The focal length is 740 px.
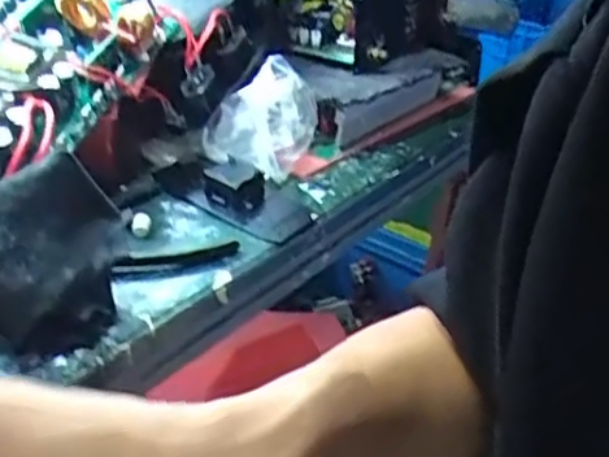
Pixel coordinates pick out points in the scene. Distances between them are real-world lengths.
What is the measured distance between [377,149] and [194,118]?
0.166 m

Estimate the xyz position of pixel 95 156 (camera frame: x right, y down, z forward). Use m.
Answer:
(-0.167, -0.058, 0.590)

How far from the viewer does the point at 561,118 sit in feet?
0.907

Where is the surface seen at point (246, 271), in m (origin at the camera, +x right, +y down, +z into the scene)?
(-0.041, 0.031, 0.524)

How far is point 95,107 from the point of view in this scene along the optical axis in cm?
54.4

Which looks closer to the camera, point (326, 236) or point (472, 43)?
point (326, 236)

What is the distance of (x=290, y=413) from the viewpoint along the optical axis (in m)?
0.246

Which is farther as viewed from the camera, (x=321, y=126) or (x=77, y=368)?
(x=321, y=126)

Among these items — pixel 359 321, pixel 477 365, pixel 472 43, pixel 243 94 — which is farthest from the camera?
pixel 359 321

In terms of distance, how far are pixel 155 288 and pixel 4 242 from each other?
0.344ft

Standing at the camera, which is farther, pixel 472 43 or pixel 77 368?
pixel 472 43

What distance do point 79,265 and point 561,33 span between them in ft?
0.974

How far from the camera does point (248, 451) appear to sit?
0.227 metres

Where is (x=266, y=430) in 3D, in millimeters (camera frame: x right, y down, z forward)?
(-12, 64, 237)

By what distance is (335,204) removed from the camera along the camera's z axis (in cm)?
58.7

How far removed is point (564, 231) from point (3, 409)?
7.78 inches

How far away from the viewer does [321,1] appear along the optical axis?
689 mm

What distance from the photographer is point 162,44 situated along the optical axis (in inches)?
23.45

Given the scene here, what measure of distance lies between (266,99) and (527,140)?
32.6 centimetres

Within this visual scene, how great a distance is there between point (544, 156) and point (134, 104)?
0.386m

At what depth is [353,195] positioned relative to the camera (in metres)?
0.600

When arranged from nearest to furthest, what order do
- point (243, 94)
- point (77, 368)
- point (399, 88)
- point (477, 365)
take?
point (477, 365)
point (77, 368)
point (243, 94)
point (399, 88)

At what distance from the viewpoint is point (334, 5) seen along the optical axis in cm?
66.9
